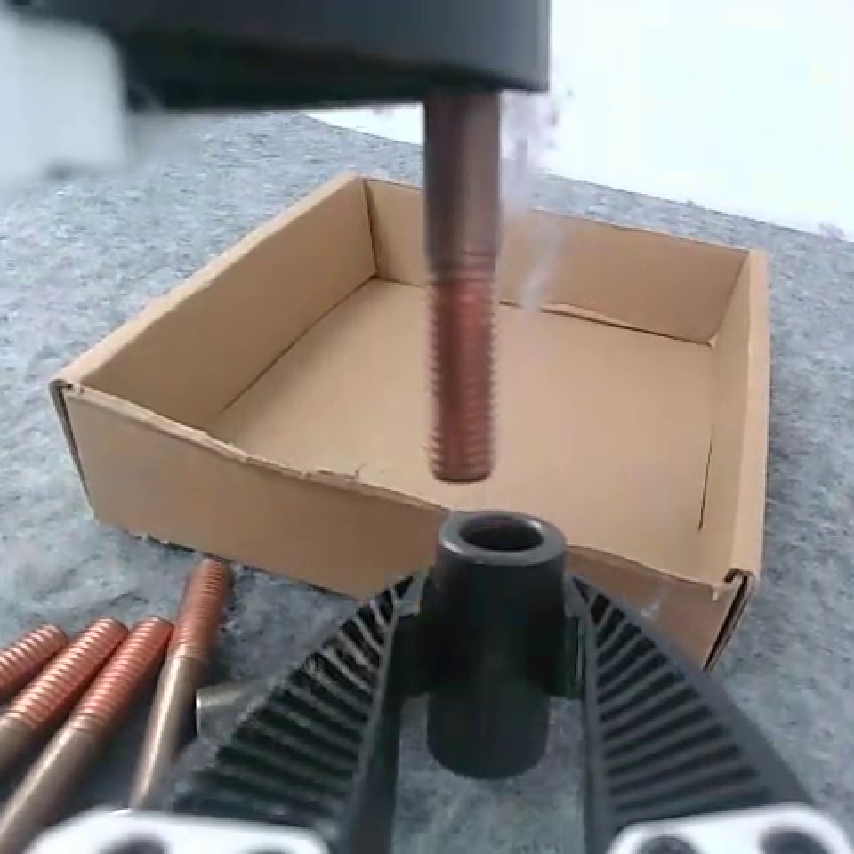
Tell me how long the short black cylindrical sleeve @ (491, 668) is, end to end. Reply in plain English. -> Somewhere around 3.9 centimetres.
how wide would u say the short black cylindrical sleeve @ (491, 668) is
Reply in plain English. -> It measures about 1.8 centimetres.
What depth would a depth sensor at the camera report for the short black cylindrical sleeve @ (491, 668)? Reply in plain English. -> Around 11.2 centimetres.
